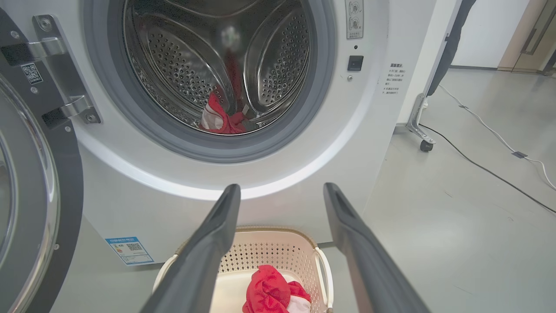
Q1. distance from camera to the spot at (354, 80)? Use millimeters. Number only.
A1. 289

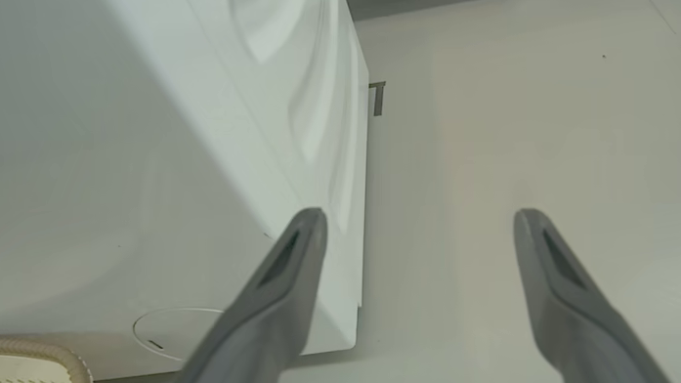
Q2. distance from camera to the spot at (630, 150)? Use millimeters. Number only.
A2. 486

